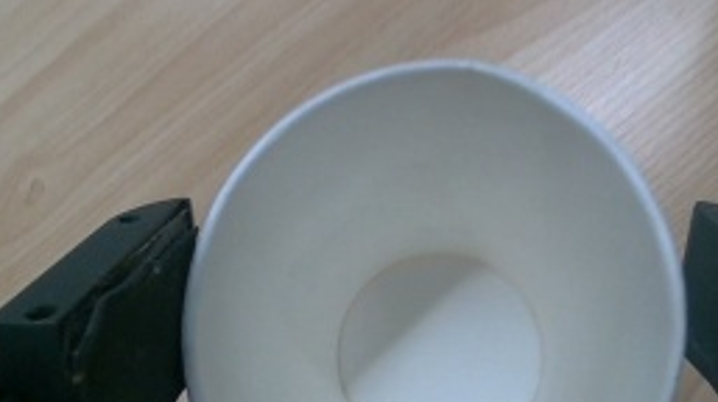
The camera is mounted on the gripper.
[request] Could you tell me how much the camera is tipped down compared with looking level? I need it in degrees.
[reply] 66
